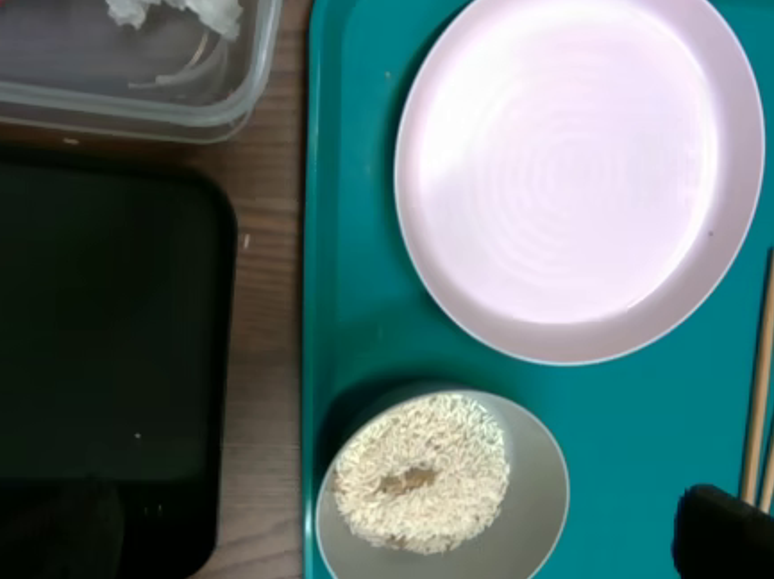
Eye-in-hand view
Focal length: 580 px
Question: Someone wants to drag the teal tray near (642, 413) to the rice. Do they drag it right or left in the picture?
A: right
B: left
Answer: B

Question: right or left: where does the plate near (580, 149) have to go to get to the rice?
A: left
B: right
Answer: A

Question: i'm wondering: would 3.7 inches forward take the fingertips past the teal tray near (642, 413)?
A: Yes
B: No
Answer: B

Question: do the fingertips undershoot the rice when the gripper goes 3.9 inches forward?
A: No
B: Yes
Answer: B

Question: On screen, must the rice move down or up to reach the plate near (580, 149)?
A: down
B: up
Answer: B

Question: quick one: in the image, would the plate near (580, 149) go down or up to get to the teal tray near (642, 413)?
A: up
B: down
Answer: B

